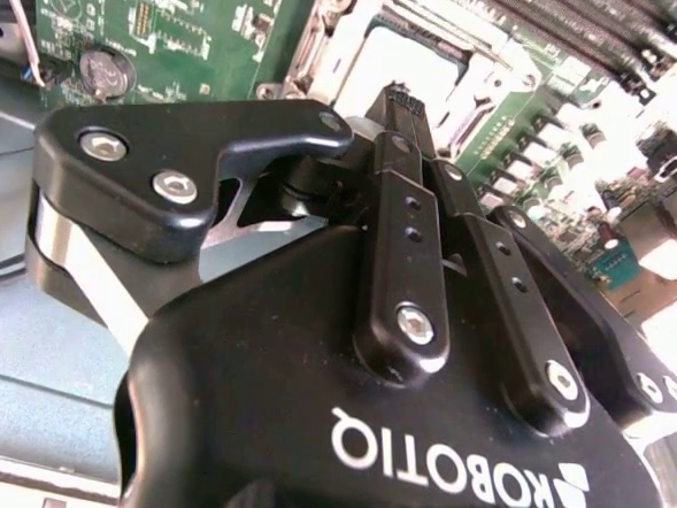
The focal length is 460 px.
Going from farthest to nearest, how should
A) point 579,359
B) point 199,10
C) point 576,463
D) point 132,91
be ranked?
1. point 132,91
2. point 199,10
3. point 579,359
4. point 576,463

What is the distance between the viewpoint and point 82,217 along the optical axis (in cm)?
7.0

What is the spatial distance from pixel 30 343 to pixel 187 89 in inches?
4.72

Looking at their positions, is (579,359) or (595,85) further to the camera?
(595,85)

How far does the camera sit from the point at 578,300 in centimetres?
9.5

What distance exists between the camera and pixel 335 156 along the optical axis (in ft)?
0.35

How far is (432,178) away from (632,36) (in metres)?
0.12

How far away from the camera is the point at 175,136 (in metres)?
0.08

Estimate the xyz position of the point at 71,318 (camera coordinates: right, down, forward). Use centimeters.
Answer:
(-9.9, 2.4, 16.9)

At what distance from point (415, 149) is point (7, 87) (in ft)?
0.70

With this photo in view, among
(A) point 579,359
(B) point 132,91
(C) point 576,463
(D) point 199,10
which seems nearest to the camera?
(C) point 576,463

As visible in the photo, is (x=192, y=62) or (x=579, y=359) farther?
(x=192, y=62)

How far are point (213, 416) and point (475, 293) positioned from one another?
2.09 inches

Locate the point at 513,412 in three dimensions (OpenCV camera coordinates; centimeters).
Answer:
(2.6, 2.3, 6.6)

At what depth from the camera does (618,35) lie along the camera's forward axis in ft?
0.54

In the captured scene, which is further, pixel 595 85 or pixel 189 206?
pixel 595 85

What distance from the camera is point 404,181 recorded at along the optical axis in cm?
9.6

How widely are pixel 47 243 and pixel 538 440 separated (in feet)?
0.28

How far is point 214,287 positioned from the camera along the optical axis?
6.4cm

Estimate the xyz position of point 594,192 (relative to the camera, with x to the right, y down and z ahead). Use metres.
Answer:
(0.123, -0.030, 0.217)

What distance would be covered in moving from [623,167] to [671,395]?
0.16 m

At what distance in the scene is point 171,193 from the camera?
70 mm

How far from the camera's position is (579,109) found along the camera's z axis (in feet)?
0.60
